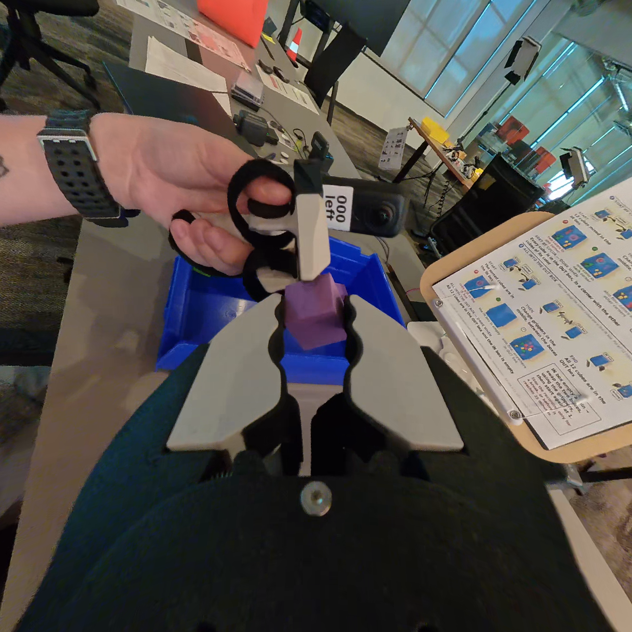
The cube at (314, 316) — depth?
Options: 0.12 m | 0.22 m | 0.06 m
0.12 m
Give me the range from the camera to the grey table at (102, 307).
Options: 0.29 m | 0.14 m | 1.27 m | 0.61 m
0.29 m
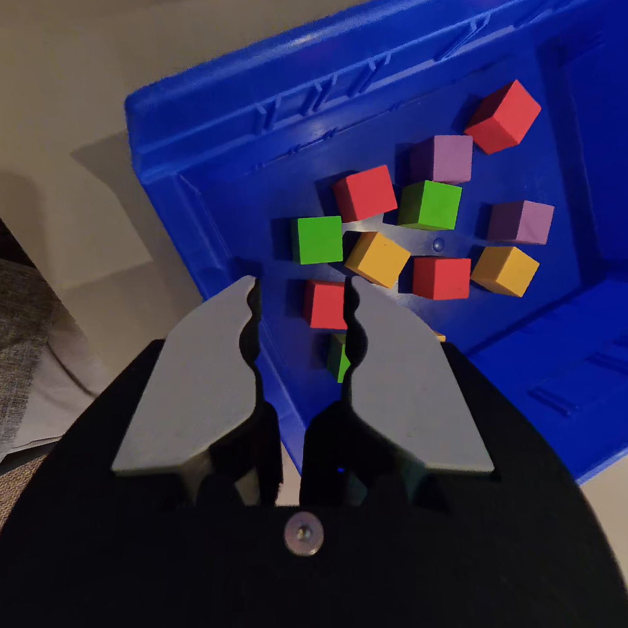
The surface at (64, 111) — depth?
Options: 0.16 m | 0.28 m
0.16 m
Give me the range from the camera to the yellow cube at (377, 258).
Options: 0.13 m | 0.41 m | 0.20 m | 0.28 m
0.20 m
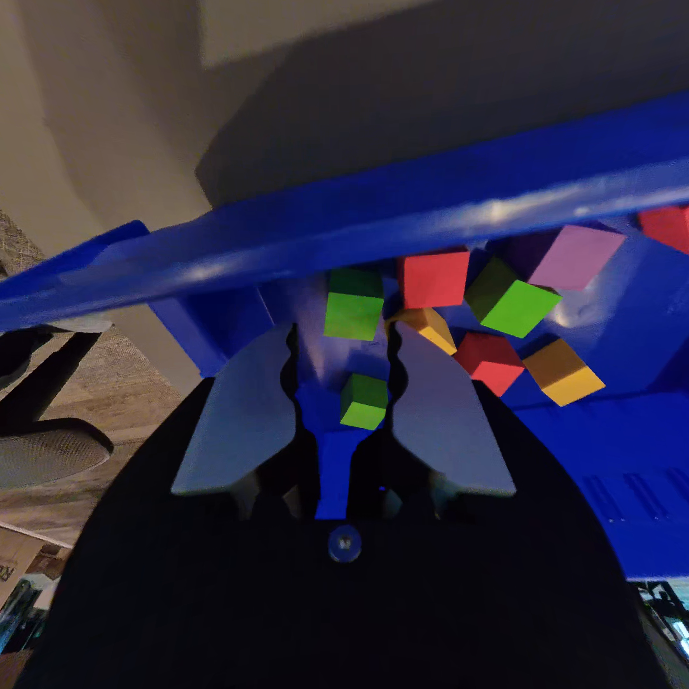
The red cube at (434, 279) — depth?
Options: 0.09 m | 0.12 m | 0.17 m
0.12 m
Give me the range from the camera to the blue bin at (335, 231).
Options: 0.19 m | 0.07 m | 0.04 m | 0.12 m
0.04 m
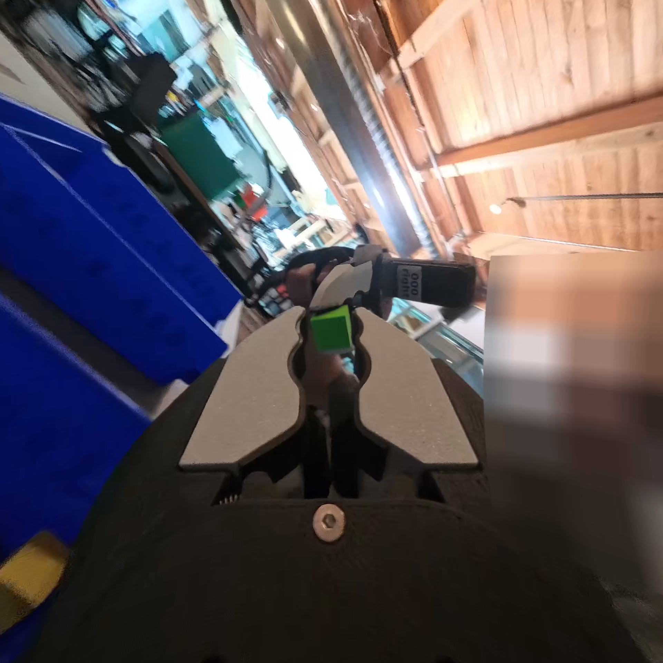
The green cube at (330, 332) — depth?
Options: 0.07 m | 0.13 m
0.13 m
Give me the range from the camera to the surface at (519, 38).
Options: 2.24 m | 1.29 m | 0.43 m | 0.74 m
2.24 m
